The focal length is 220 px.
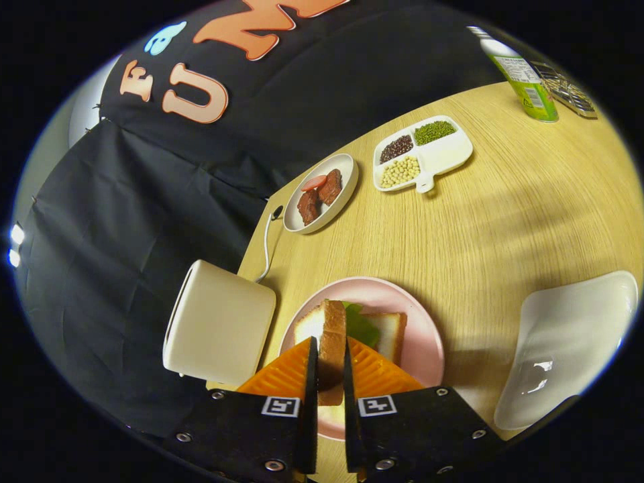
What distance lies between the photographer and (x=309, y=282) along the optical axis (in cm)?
33.9

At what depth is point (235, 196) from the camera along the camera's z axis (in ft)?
3.441

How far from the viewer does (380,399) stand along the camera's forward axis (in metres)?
0.061

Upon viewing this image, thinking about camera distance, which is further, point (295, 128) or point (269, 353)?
point (295, 128)

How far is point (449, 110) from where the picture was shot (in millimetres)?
289

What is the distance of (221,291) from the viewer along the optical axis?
0.299 meters

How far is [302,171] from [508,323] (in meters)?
0.927

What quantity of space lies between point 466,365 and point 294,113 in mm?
765

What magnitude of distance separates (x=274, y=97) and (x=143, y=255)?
922mm

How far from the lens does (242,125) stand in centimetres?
68.3

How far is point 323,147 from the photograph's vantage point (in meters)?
0.717

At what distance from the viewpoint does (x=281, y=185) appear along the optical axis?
1.081 m

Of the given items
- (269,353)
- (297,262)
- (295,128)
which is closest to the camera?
(269,353)

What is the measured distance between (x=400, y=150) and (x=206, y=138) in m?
0.888

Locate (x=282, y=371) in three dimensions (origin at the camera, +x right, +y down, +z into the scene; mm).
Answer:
(-21, 75, 91)

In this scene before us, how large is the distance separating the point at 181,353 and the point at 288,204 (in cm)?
41.9

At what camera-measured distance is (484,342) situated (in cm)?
12.0

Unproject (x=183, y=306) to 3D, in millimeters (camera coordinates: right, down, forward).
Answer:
(-195, 102, 251)

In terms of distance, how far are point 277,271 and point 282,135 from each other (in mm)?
579

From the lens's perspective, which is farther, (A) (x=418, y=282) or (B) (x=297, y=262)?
(B) (x=297, y=262)

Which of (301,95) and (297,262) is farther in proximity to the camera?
(301,95)

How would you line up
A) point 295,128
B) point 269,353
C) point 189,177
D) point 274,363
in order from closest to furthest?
point 274,363
point 269,353
point 295,128
point 189,177

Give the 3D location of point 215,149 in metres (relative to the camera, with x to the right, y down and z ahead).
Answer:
(-0.509, -0.502, 0.875)
